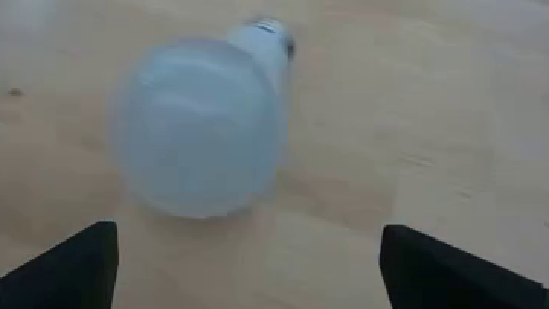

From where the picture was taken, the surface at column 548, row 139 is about 23.2 centimetres away.
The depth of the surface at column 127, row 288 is 16.1 centimetres.
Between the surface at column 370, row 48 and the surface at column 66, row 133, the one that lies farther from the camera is the surface at column 370, row 48.
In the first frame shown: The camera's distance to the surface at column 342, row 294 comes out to 17.5 centimetres.
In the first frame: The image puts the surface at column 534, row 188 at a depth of 21.6 centimetres.
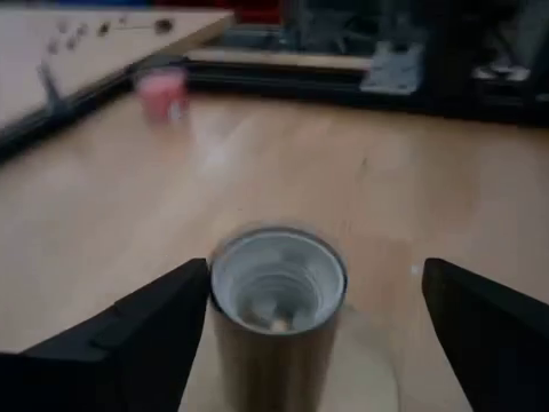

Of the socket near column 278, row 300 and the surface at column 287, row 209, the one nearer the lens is the socket near column 278, row 300.
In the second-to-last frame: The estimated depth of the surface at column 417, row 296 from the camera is 9.7 centimetres.
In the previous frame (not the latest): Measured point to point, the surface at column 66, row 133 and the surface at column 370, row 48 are 14.6 centimetres apart.
